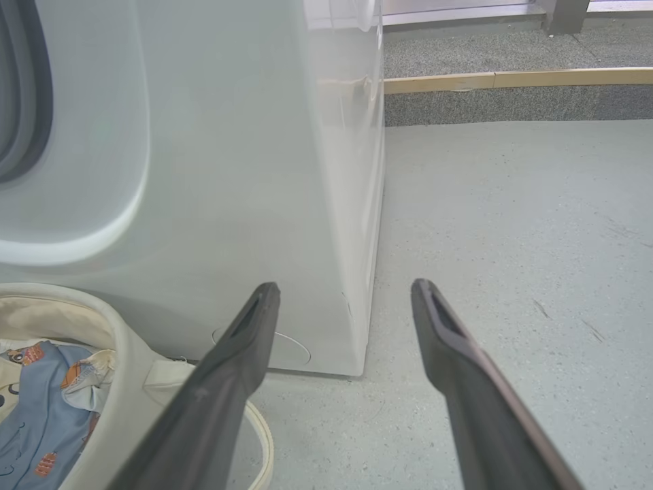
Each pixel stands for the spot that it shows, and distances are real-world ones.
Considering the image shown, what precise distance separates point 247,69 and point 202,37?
2.1 cm

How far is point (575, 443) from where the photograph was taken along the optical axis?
34.8cm

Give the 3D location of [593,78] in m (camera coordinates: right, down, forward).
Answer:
(0.593, -0.371, 0.689)

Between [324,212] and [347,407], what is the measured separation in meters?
0.299

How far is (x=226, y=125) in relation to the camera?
16.9cm

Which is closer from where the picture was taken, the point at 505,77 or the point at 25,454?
the point at 25,454

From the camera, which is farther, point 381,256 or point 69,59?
point 381,256

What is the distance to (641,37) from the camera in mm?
751

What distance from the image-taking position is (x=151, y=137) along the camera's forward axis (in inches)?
7.20

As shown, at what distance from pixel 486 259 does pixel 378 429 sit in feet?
1.047

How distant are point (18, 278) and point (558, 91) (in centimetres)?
100.7

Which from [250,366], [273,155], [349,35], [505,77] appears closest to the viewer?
[250,366]

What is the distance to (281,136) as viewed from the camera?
16.8 centimetres

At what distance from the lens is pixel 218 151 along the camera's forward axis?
0.595ft

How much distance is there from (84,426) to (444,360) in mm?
370

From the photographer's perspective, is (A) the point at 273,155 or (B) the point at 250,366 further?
(A) the point at 273,155

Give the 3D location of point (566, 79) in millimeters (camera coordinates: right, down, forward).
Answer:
(539, -373, 703)

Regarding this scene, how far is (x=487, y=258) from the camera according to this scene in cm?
54.1

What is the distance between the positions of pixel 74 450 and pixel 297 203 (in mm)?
309

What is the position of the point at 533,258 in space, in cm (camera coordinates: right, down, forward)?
(34.0, 2.2, 52.8)

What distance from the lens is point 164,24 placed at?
13.8 cm

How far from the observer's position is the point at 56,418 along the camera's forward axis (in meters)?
0.311

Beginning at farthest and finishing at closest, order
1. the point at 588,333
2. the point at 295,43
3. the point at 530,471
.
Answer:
the point at 588,333 → the point at 295,43 → the point at 530,471
